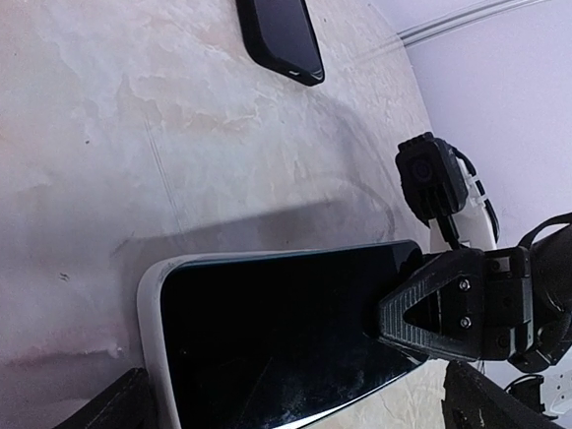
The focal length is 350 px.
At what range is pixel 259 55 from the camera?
0.187 metres

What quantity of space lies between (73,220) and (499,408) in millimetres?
127

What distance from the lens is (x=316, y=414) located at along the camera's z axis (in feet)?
0.400

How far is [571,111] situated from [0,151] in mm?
831

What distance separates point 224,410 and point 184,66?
141 millimetres

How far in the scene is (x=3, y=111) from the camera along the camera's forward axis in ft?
0.255

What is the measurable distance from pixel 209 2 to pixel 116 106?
0.099m

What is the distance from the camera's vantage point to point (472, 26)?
0.641 metres

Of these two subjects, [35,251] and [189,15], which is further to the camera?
[189,15]

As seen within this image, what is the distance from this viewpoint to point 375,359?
0.486 ft

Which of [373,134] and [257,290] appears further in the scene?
[373,134]

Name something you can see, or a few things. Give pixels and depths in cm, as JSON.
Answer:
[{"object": "white phone case", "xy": [153, 305], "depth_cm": 9.8}]

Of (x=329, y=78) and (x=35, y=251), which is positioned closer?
(x=35, y=251)

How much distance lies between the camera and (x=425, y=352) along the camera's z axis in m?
0.159

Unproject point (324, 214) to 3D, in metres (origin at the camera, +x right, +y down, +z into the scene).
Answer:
(0.024, 0.000, 0.214)

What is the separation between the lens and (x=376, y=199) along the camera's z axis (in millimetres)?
293

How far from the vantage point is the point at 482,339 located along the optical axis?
0.549 ft

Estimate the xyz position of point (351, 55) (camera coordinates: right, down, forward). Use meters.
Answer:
(0.070, -0.171, 0.343)
